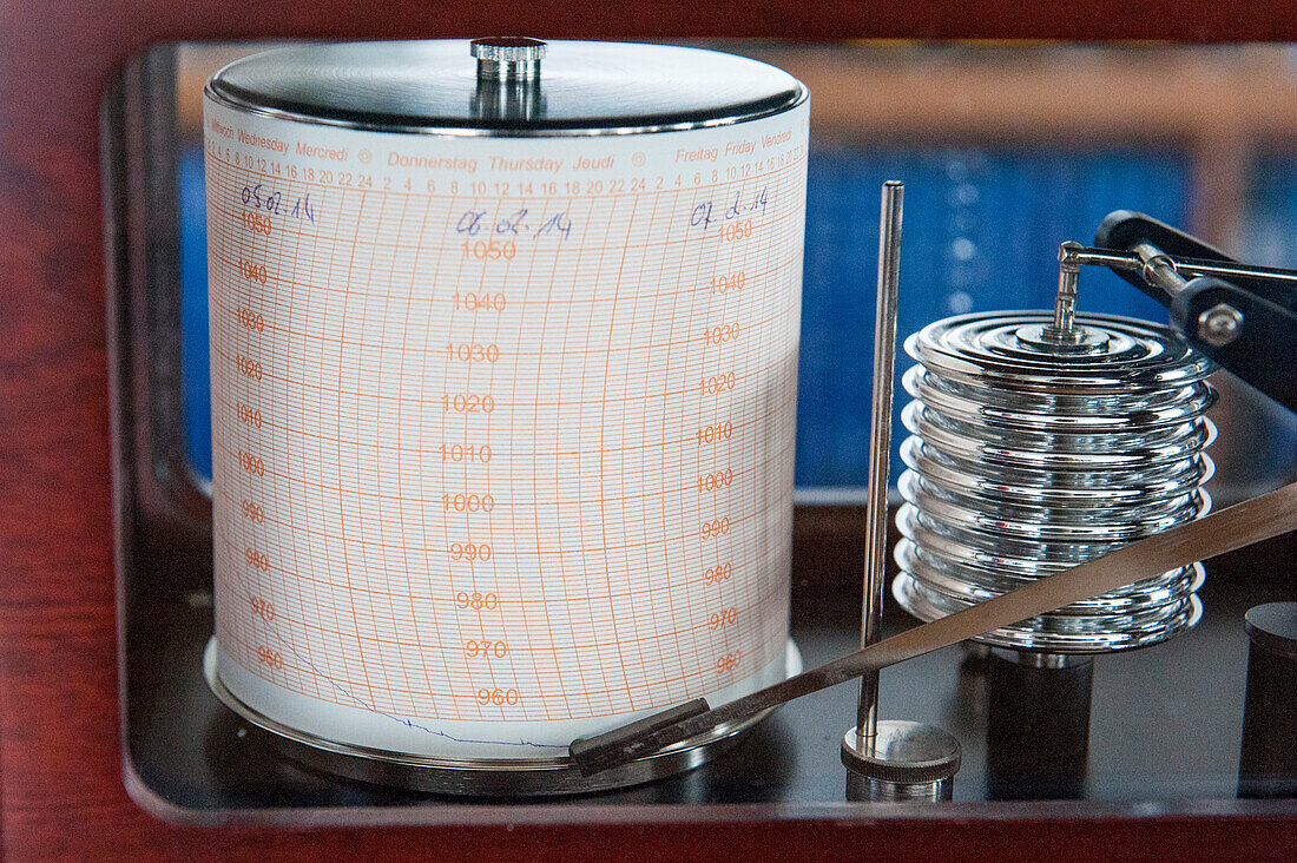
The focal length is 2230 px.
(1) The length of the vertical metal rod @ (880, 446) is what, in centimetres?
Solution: About 8.9 centimeters
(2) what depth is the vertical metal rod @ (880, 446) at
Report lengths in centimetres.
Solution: About 35.0 centimeters
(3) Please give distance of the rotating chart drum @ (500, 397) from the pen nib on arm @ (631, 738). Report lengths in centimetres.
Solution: About 5.8 centimeters
